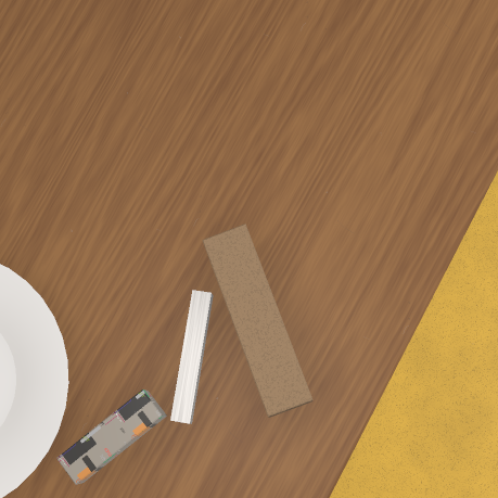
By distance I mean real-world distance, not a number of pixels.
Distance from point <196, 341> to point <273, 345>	7 cm
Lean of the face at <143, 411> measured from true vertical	90 degrees
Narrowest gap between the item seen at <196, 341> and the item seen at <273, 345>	1 cm
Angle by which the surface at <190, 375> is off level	1 degree
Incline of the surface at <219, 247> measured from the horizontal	0 degrees
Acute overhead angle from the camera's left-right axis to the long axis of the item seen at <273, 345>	69 degrees
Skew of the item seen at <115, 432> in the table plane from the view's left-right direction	39 degrees
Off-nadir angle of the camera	11 degrees
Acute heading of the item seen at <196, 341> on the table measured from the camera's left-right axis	81 degrees
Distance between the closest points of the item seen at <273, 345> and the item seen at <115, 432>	8 cm
